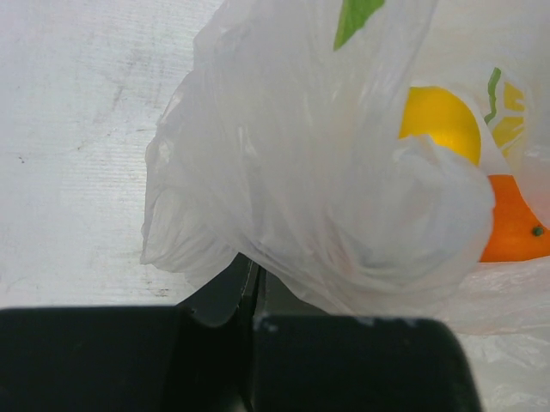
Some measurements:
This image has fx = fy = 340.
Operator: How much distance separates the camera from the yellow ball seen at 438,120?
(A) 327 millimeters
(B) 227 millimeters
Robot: (B) 227 millimeters
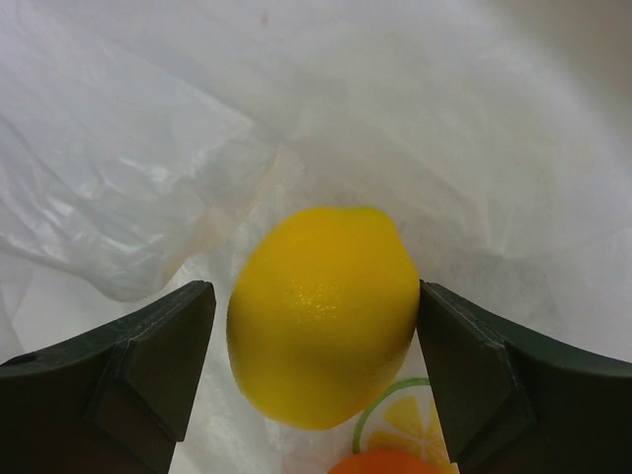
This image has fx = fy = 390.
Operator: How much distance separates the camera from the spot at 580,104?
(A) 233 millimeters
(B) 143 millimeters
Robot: (B) 143 millimeters
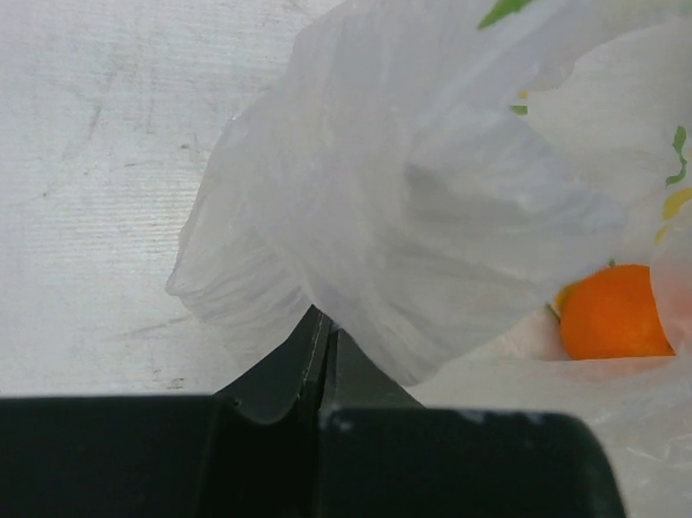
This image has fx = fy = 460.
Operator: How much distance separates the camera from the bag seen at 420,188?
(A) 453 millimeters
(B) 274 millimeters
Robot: (B) 274 millimeters
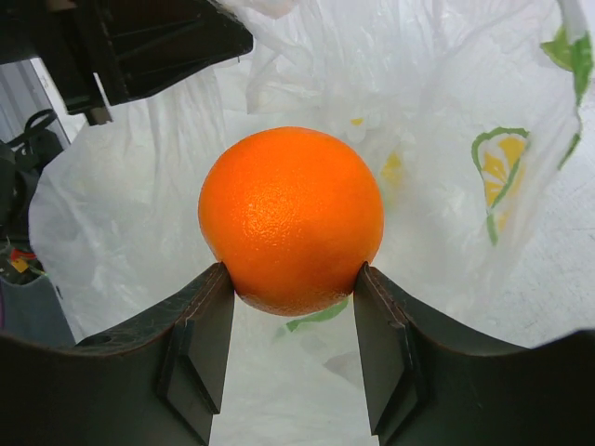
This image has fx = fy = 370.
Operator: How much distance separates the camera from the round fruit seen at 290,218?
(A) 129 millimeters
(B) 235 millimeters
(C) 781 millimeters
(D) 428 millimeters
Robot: (A) 129 millimeters
